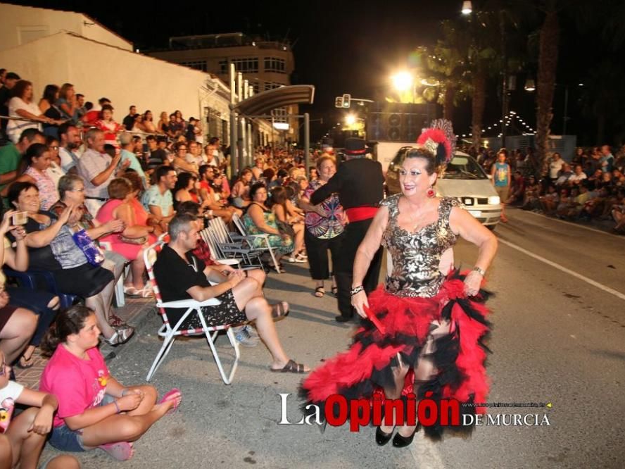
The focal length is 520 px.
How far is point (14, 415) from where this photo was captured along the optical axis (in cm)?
370

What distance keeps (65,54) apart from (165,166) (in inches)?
463

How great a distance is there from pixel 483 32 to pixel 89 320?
94.7ft

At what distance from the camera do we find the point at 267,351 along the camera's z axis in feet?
17.0

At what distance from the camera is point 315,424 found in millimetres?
3758

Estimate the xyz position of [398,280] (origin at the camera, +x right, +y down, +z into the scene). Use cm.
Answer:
(60, 32, 358)

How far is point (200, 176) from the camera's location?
1000cm

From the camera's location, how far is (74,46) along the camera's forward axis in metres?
16.9

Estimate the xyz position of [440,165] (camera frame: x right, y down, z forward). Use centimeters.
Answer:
(94, -51, 376)

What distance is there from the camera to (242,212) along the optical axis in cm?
995

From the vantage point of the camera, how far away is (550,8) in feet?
61.5

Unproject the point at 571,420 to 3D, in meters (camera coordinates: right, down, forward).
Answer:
(1.89, 1.35, 3.72)

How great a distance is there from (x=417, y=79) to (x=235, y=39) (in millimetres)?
45576

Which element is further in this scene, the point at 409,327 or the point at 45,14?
the point at 45,14

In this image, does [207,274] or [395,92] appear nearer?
[207,274]

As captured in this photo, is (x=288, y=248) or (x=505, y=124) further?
(x=505, y=124)

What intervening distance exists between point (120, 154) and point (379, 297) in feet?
19.1

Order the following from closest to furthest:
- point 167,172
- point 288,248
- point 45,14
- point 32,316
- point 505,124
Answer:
point 32,316, point 167,172, point 288,248, point 45,14, point 505,124

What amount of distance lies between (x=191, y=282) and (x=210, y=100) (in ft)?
67.8

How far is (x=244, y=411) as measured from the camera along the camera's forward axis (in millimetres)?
3957

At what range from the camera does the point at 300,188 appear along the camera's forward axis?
12.3 metres

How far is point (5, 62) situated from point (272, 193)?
12208 millimetres

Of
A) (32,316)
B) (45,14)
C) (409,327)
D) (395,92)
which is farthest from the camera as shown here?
(395,92)
